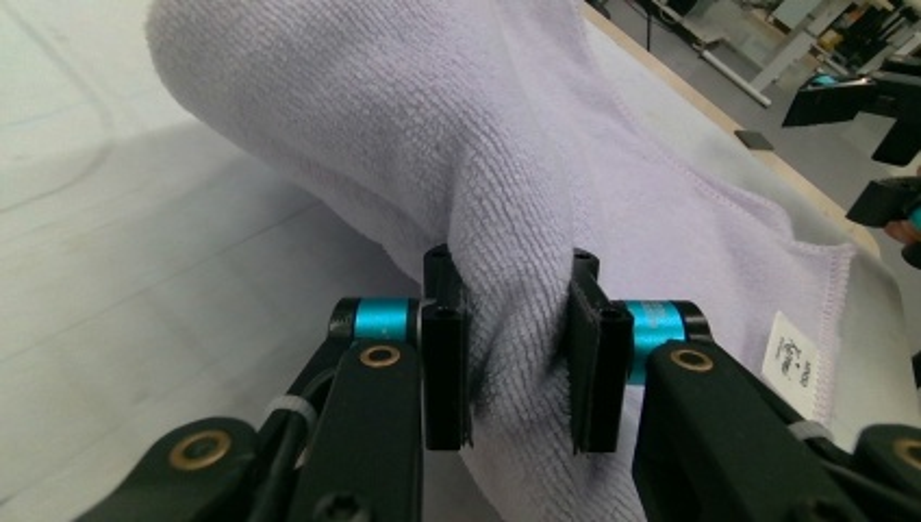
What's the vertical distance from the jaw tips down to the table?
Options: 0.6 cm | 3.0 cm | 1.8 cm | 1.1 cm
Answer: 3.0 cm
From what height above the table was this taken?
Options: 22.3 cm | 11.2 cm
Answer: 11.2 cm
